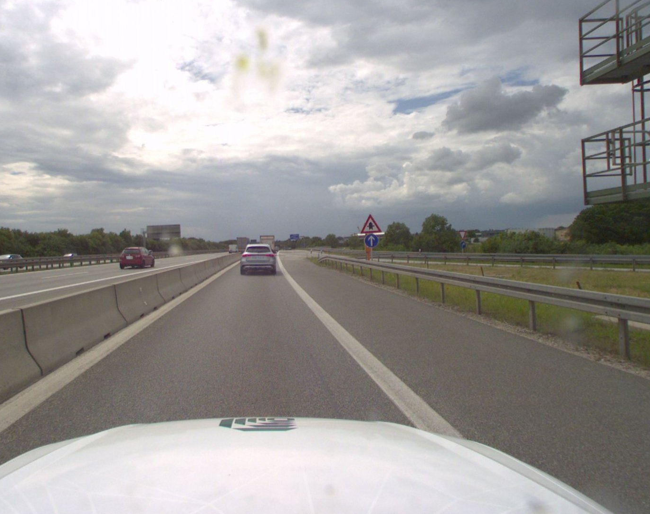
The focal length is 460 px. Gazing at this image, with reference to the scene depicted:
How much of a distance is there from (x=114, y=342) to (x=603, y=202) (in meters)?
9.20

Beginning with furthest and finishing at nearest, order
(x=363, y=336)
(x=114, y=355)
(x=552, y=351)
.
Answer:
(x=363, y=336) > (x=552, y=351) > (x=114, y=355)

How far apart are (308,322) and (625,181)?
5.94 metres

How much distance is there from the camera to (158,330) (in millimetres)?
8126

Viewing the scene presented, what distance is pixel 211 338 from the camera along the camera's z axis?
24.4 ft

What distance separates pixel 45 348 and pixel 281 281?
14.2 metres

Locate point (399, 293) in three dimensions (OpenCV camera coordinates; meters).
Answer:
(2.17, 1.11, 15.07)

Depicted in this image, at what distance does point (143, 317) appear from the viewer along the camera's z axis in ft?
30.9

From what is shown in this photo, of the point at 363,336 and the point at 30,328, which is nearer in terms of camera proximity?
the point at 30,328

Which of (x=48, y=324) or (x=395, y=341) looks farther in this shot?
(x=395, y=341)

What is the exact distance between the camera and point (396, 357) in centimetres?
640

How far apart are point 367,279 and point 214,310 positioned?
10.9 m

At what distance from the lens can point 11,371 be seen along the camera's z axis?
15.0 feet

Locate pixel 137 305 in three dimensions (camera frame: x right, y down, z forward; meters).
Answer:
(-4.20, 1.08, 9.71)

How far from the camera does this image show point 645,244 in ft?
134

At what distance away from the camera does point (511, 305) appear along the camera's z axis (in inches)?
463

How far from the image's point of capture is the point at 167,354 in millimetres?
6352

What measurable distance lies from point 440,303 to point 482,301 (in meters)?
0.97

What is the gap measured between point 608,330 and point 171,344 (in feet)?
24.4

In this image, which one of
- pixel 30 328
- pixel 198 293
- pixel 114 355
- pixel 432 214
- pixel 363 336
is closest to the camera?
pixel 30 328

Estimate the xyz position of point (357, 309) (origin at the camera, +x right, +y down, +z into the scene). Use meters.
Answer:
(0.64, 1.19, 10.92)

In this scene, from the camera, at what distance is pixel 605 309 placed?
23.1ft

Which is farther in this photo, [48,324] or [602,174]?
[602,174]
